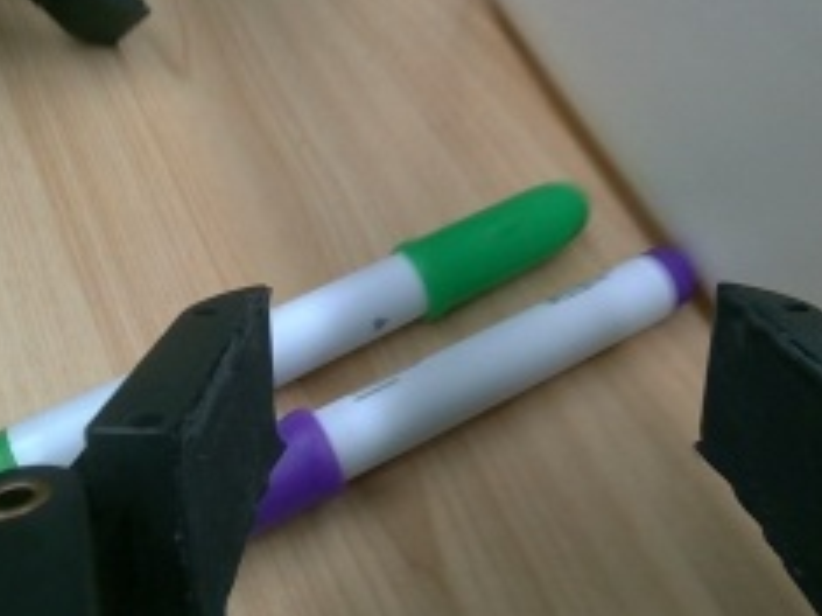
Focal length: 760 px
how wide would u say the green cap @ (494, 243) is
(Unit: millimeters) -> 15 mm
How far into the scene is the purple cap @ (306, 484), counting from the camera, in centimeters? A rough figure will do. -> 13 cm
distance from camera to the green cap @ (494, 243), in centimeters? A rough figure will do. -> 16 cm
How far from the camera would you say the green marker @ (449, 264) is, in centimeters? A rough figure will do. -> 16 cm
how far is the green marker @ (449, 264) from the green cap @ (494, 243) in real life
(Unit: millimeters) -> 12 mm
